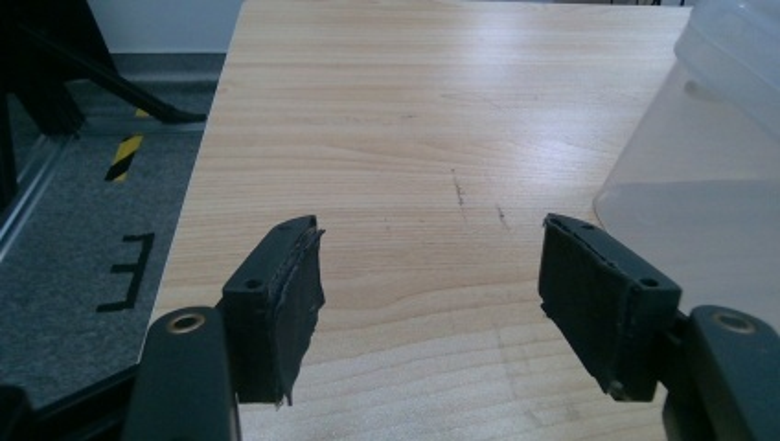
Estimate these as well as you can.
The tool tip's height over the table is 7.1 centimetres.
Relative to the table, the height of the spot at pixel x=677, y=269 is 2.1 centimetres.
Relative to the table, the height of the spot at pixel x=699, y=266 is 3.1 centimetres.
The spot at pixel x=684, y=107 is 7.4 centimetres above the table.
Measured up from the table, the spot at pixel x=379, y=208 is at 0.0 centimetres.
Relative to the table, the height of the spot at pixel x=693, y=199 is 4.9 centimetres.
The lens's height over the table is 16.2 centimetres.
